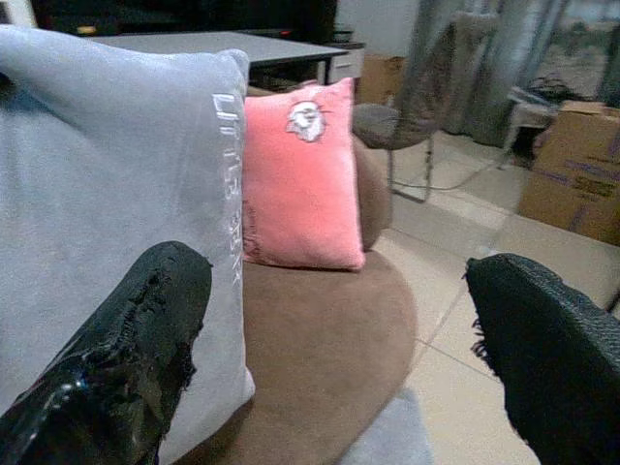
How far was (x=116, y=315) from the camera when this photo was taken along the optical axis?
0.067 m

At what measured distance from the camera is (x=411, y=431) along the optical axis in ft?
1.912

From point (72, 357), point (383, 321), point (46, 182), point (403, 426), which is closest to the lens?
point (72, 357)

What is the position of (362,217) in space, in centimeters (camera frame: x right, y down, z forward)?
(11.7, -2.5, 87.9)

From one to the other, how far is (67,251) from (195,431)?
23.7 cm

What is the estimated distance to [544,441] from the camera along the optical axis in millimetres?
73

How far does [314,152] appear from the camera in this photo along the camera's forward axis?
746 millimetres

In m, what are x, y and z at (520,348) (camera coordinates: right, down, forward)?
(0.042, 0.024, 0.079)

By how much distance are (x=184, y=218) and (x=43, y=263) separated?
0.100 meters

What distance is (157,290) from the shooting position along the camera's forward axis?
76 mm

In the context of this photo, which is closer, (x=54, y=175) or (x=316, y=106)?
(x=54, y=175)

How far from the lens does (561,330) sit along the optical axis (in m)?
0.070

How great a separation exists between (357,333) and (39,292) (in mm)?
518

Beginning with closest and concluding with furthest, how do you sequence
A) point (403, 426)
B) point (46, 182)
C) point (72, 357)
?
1. point (72, 357)
2. point (46, 182)
3. point (403, 426)

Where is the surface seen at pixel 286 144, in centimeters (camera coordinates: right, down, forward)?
(-4.6, -15.8, 74.7)

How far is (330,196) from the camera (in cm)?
76.1

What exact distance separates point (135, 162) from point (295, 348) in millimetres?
432

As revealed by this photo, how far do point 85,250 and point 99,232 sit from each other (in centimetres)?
1.5

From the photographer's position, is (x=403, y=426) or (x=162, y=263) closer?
(x=162, y=263)

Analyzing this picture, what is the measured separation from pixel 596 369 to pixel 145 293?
78mm

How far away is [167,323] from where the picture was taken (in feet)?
0.249

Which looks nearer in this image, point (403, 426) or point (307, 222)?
point (403, 426)

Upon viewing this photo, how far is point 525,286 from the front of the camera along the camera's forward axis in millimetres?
80
